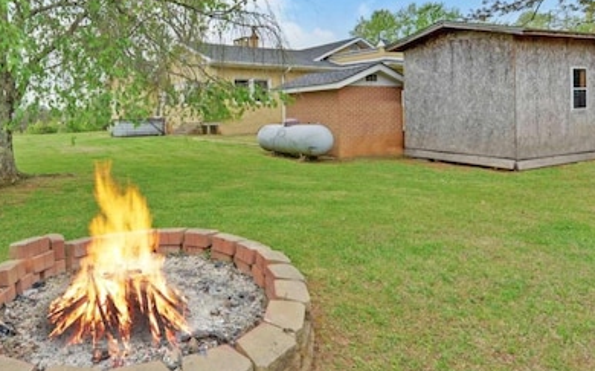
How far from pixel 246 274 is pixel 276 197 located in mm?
3647

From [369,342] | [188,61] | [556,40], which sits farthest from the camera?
[556,40]

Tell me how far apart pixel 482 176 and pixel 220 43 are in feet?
21.5

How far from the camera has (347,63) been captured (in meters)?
25.3

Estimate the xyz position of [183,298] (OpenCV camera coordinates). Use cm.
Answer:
(-80, 79, 306)

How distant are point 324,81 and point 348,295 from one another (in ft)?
33.2

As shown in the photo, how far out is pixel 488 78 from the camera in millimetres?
11102

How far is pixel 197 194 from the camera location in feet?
24.5

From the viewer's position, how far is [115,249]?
375cm

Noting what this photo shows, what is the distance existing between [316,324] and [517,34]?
31.0 ft

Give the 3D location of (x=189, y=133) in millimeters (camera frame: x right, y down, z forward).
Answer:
(-5311, -2549, 21088)

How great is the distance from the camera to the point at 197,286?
3365 millimetres

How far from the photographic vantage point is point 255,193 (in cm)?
764

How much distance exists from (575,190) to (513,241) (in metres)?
3.85

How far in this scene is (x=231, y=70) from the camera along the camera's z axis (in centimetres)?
2057

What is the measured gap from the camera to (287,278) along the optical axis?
3194 millimetres

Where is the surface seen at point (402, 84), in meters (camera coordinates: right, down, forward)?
(2.96, -2.98, 13.56)

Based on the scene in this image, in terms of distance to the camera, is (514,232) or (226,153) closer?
(514,232)

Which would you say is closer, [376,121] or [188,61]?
[188,61]

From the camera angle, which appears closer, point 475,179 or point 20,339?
point 20,339

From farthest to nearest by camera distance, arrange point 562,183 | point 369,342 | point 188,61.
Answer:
point 562,183 → point 188,61 → point 369,342

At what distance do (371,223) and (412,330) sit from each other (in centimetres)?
258

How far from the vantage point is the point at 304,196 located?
24.3 feet
